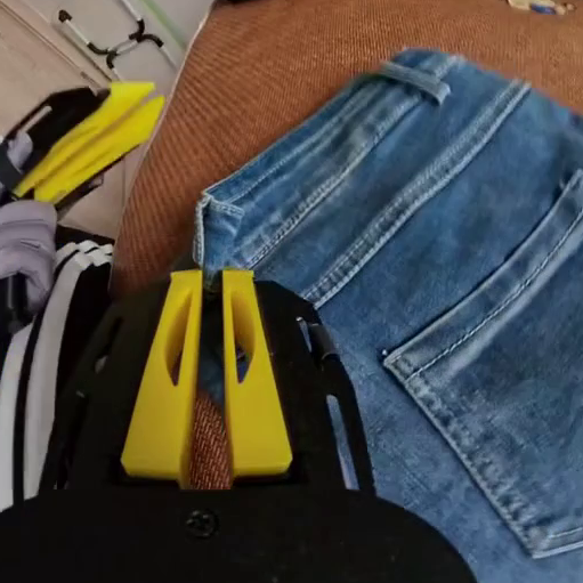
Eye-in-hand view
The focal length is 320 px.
Operator: Say how far point [131, 251] is from point [21, 65]. [cm]
Robot: 124.1
Operator: From the camera's point of view, which is nearer: point [232, 38] or point [53, 55]?
Robot: point [232, 38]
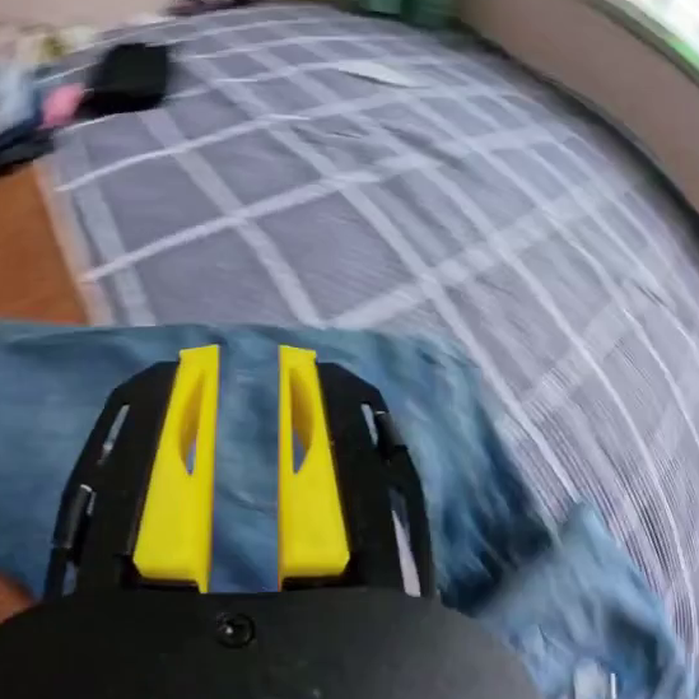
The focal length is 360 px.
Operator: Say how far point [330, 600] is from point [159, 660]. [cm]
Robot: 2.8
